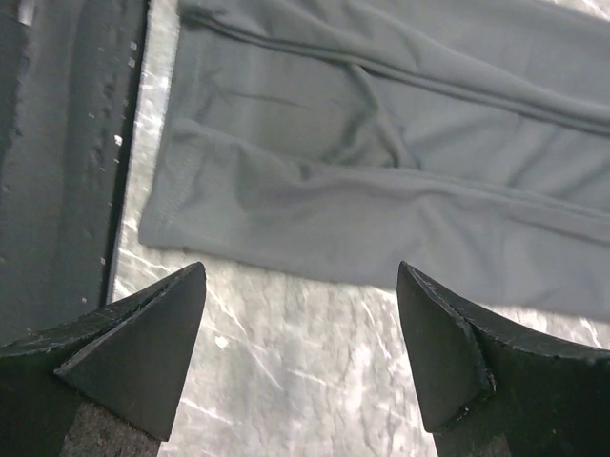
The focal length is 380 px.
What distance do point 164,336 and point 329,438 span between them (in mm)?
204

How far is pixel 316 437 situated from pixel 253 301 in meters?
0.108

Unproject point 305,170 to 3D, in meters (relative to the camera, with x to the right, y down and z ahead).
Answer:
(-0.005, -0.039, 0.261)

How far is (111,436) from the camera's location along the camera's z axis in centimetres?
8.2

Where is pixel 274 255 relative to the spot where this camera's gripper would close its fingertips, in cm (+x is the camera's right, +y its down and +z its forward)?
(-2.1, 0.2, 11.0)

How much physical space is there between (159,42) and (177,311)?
0.682ft

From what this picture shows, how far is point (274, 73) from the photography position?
26.1cm

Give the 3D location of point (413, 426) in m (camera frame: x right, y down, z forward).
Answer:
(0.074, 0.148, 0.275)

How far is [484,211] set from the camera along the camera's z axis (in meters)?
0.279

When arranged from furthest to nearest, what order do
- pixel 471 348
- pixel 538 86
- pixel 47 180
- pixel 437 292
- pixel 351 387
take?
pixel 538 86, pixel 351 387, pixel 47 180, pixel 437 292, pixel 471 348

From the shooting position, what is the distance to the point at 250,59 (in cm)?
25.8

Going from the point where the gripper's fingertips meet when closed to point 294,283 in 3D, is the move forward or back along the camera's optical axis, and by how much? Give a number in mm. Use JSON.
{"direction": "forward", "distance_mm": 113}

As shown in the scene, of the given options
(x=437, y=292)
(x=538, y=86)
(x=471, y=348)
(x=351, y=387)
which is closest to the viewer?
(x=471, y=348)

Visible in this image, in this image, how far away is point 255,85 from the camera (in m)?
0.258

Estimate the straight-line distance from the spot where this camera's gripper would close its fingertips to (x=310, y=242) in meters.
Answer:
0.114

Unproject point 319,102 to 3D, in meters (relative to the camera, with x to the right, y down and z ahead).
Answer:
(0.005, -0.088, 0.265)

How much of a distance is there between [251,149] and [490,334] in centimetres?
21.0

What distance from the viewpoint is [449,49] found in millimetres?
277

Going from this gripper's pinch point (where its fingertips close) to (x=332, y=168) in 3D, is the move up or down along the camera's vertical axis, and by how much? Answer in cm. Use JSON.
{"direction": "up", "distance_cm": 6.0}

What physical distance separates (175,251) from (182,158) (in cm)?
6.2

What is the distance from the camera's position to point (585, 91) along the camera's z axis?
29.5cm

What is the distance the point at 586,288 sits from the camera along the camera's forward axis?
294mm

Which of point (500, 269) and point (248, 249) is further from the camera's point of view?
point (500, 269)

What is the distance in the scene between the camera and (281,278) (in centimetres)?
26.1

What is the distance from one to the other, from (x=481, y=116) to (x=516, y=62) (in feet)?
0.177

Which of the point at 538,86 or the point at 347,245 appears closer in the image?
the point at 347,245

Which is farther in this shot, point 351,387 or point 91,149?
point 351,387
